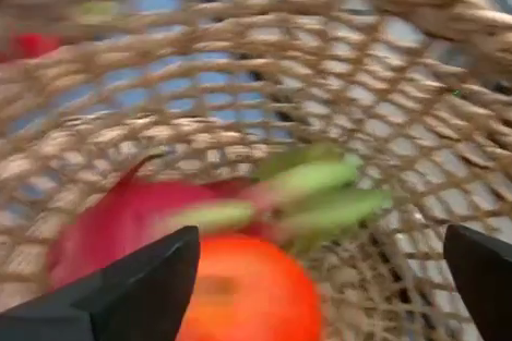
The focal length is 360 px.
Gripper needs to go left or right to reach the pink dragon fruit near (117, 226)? Left.
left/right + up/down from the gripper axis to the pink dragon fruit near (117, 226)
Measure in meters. 0.10 meters left, 0.03 meters down.
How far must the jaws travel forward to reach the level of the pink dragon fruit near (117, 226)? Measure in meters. Roughly 0.06 meters.
